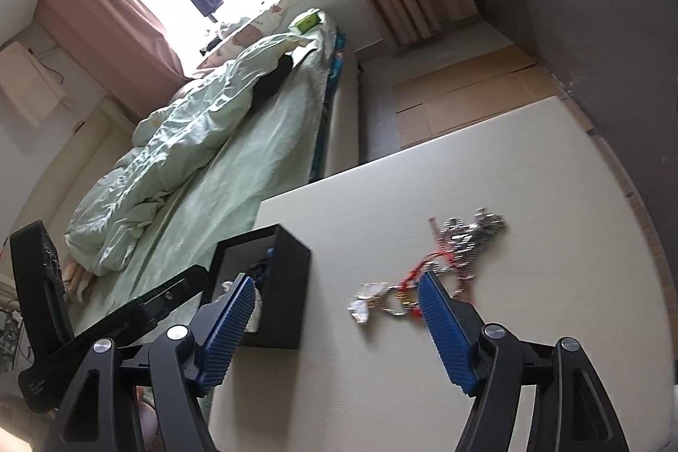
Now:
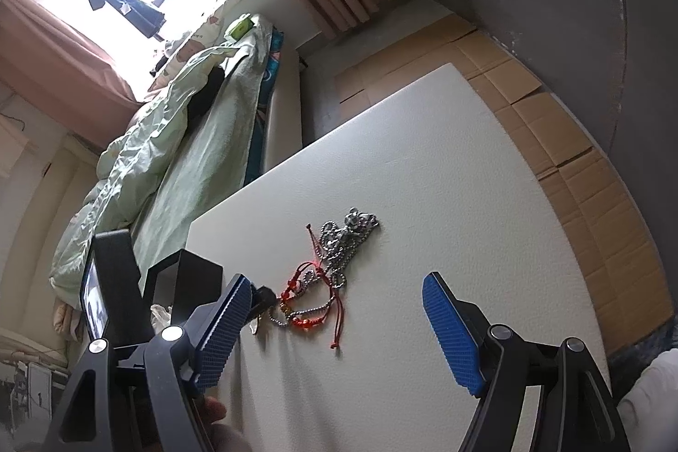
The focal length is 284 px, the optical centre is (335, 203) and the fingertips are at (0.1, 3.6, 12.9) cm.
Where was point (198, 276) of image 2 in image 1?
[291, 255]
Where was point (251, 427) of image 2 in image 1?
[324, 418]
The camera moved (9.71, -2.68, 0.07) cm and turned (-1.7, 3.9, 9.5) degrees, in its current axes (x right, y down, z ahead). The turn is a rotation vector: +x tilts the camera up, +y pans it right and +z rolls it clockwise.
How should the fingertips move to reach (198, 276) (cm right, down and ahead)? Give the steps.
Match in image 1: (291, 255)
Lens distortion: too large to triangulate
Estimated depth ≈ 28.3 cm
Right of the camera ≈ -15.3 cm
Down from the camera ≈ 8.2 cm
From the fingertips = (right, down, depth) - fingertips = (-15.3, 8.2, 28.3) - (0.1, 3.6, 12.9) = (-15.4, 4.6, 15.4) cm
If I closed now, would that point be between the fingertips? no
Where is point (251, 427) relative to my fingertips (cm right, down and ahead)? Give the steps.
Match in image 1: (324, 418)
Lens distortion: too large to triangulate
Estimated depth ≈ 18.4 cm
Right of the camera ≈ -7.4 cm
Down from the camera ≈ 19.9 cm
From the fingertips = (right, down, depth) - fingertips = (-7.4, 19.9, 18.4) - (0.1, 3.6, 12.9) = (-7.5, 16.3, 5.5) cm
If I closed now, would that point be between the fingertips? no
